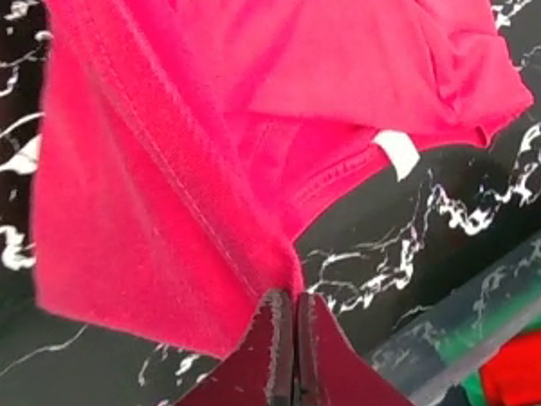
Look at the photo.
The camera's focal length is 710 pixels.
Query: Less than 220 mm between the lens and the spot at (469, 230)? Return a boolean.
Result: false
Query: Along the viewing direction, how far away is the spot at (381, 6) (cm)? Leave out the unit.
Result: 38.0
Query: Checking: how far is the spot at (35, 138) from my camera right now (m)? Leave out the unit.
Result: 0.313
